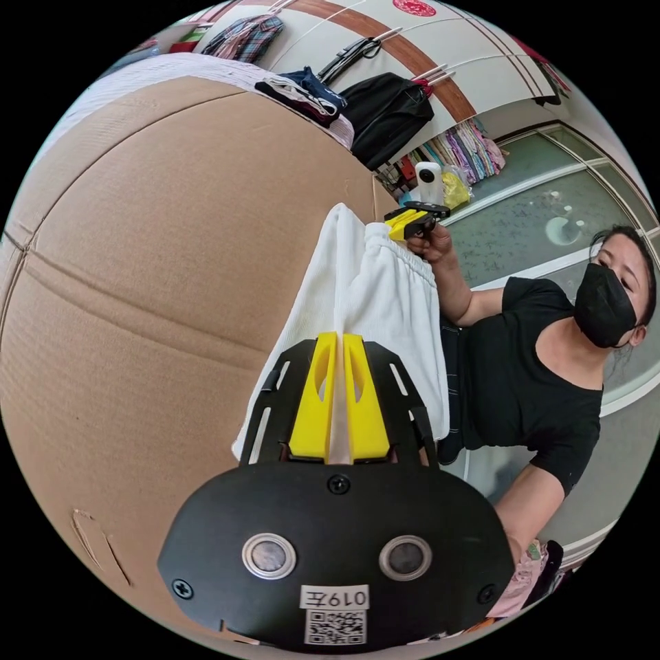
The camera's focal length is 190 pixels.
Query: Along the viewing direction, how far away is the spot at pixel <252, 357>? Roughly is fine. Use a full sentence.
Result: In this image, the depth of the spot at pixel <252, 357> is roughly 21 centimeters.
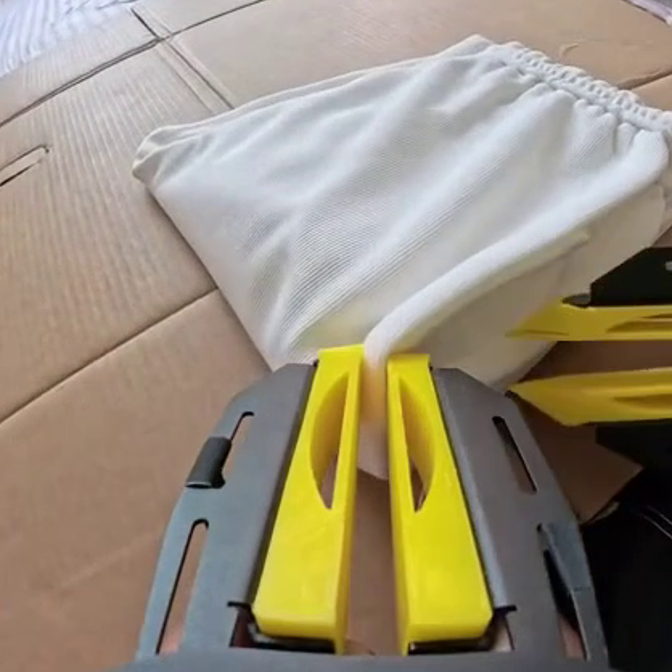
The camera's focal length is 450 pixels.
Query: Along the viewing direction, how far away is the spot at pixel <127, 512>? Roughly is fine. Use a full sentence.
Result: In this image, the depth of the spot at pixel <127, 512> is roughly 29 centimeters.
